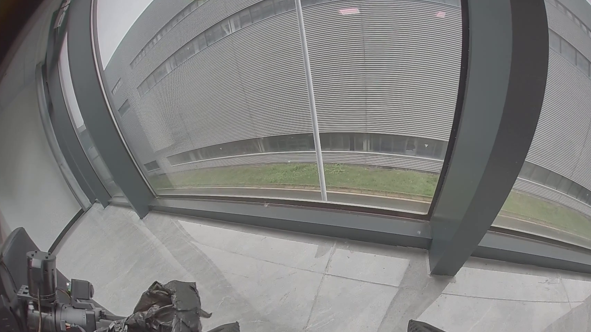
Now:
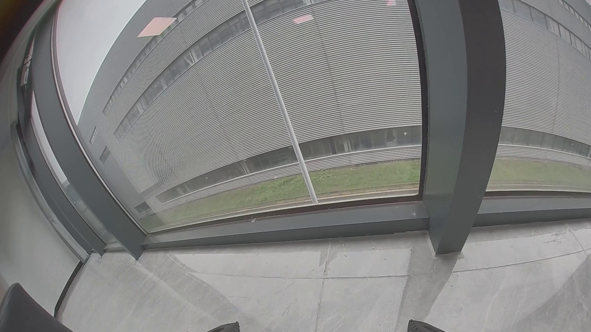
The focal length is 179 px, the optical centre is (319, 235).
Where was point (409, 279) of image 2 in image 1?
[401, 291]
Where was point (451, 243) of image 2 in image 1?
[447, 267]
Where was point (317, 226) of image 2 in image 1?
[327, 224]
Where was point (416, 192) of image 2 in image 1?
[425, 210]
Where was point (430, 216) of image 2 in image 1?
[434, 237]
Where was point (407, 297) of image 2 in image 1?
[396, 307]
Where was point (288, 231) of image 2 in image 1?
[298, 223]
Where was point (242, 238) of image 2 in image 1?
[252, 220]
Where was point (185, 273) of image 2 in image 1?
[190, 242]
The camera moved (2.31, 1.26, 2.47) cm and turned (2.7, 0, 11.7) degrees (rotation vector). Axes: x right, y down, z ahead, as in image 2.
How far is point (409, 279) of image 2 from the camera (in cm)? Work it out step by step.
In image 1: (401, 291)
Lens distortion: too large to triangulate
Depth: about 34.1 cm
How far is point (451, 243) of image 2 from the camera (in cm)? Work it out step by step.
In image 1: (447, 267)
Lens distortion: too large to triangulate
Depth: about 32.5 cm
